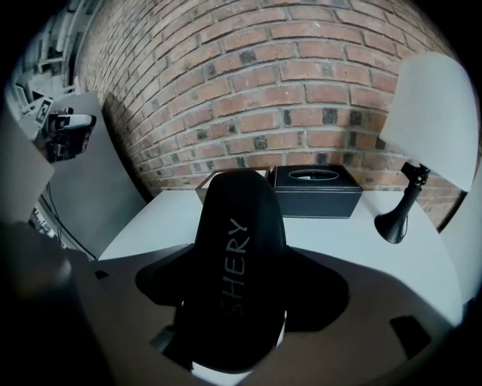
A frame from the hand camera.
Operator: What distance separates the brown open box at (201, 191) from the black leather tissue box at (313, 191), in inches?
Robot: 11.3 in
